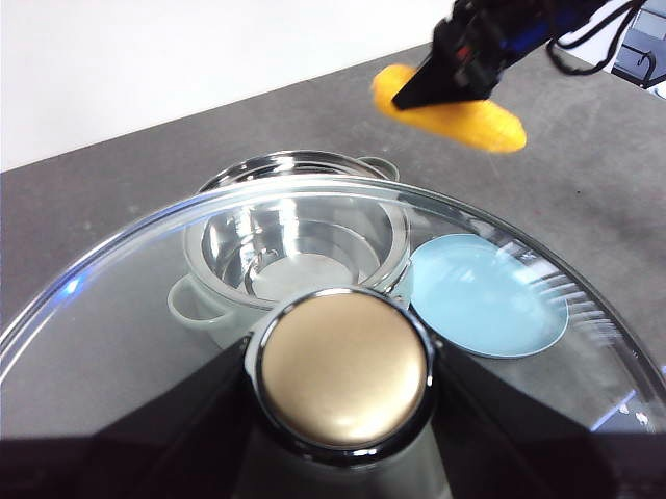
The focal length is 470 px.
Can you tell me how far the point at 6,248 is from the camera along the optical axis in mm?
655

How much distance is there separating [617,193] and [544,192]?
0.11 metres

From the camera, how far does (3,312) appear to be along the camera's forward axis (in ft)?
1.91

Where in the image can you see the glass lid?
[136, 301]

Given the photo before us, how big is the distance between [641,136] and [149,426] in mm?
952

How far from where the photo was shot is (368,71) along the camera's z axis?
98.0 centimetres

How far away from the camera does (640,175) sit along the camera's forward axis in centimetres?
75.1

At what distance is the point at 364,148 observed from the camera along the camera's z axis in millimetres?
802

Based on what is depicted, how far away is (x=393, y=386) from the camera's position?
9.6 centimetres

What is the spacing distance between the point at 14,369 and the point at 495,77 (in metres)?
0.38

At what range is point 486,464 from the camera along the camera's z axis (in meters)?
0.09

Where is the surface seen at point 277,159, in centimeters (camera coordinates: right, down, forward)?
(-7.5, -10.7, 55.8)

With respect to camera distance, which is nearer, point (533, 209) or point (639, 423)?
point (639, 423)

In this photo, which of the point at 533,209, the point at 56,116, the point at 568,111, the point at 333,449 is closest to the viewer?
the point at 333,449

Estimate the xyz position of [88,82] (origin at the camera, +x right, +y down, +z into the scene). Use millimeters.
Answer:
(-401, -268, 757)

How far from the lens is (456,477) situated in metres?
0.10

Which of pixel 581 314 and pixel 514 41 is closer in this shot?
pixel 581 314
